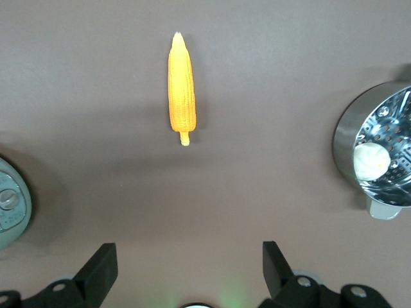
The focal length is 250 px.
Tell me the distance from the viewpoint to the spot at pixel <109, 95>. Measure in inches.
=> 19.6 inches
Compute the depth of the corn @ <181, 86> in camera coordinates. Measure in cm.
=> 45.7 centimeters
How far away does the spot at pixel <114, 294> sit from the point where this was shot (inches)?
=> 26.0 inches
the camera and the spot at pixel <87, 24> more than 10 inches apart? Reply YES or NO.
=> YES
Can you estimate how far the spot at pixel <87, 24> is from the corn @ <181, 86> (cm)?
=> 21.1 centimeters
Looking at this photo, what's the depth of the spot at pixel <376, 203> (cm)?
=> 49.6 centimeters
